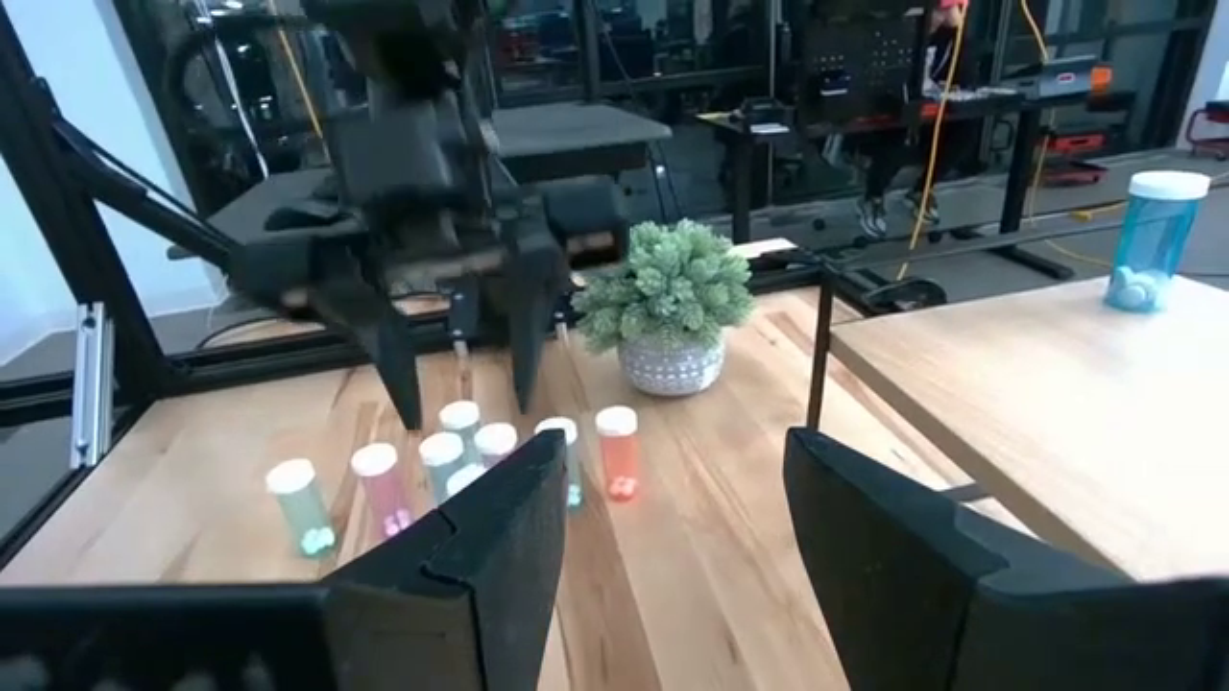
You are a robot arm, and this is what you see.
<question>Would cropping away the left half of this picture keep the blue bottle @ (1166, 190) in view?
[A] yes
[B] no</question>
<answer>A</answer>
<question>Pushing the blue bottle @ (1166, 190) rightward: does that bring it nearer the image centre?
[A] no
[B] yes</question>
<answer>A</answer>
<question>If you moved straight from the lens to each object at the same pace, which trip, to the blue bottle @ (1166, 190) or the plant, would be quicker?
[A] the plant
[B] the blue bottle</question>
<answer>B</answer>
